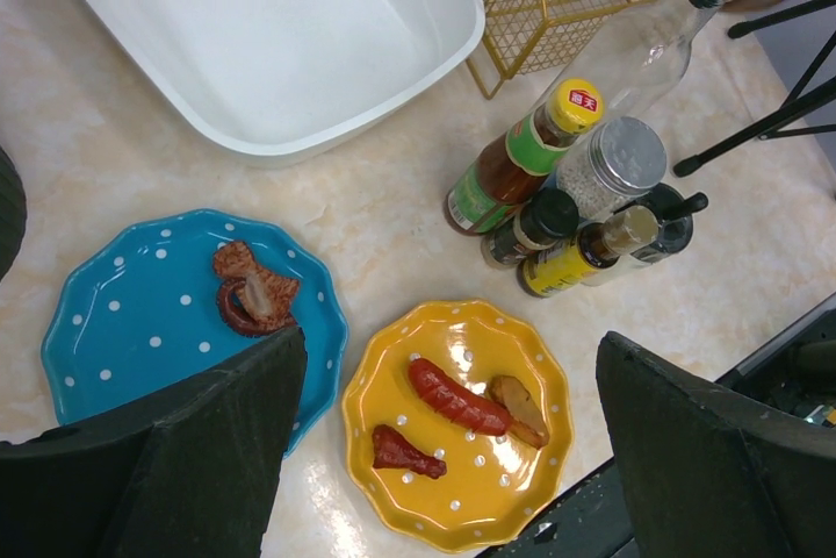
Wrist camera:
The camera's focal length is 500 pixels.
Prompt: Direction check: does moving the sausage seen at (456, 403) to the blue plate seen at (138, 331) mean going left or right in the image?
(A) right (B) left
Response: B

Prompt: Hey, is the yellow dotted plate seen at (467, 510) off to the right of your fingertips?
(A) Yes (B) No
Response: A

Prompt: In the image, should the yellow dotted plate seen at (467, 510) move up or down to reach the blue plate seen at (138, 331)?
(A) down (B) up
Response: B

